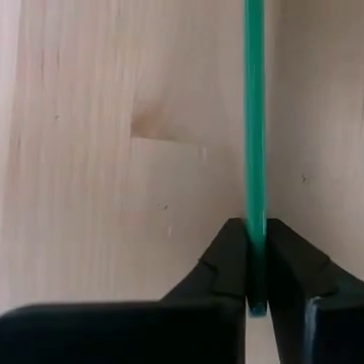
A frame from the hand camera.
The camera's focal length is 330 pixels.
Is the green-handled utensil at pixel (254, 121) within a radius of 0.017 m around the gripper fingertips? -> No.
